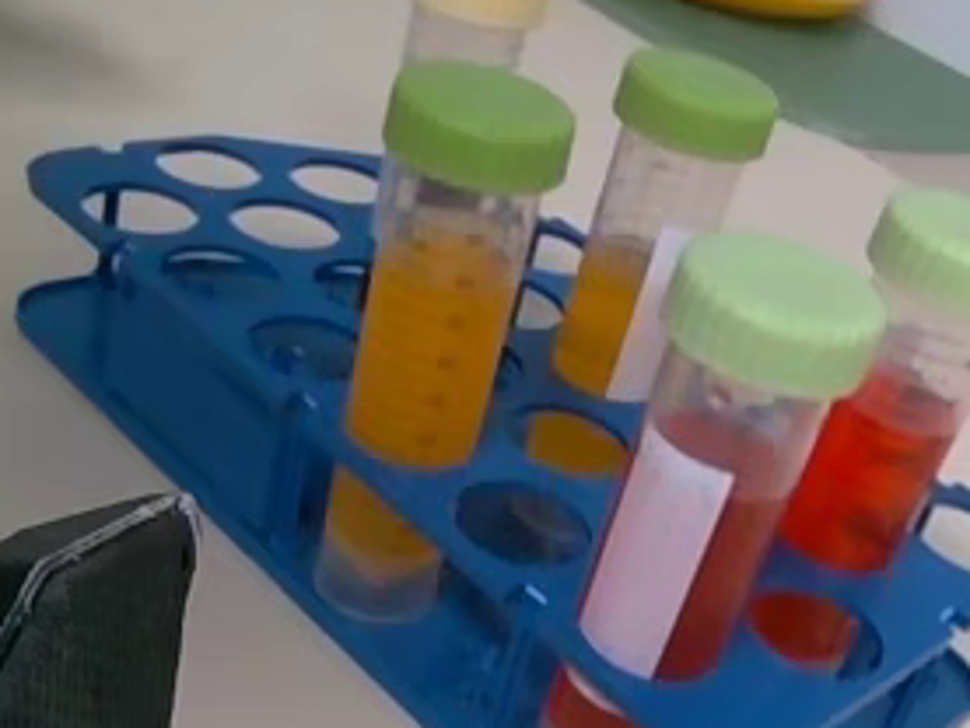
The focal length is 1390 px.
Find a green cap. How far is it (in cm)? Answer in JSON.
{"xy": [772, 313], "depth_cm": 20.9}
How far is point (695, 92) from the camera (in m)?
0.289
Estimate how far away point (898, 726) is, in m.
0.302
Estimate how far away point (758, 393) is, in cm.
21.4
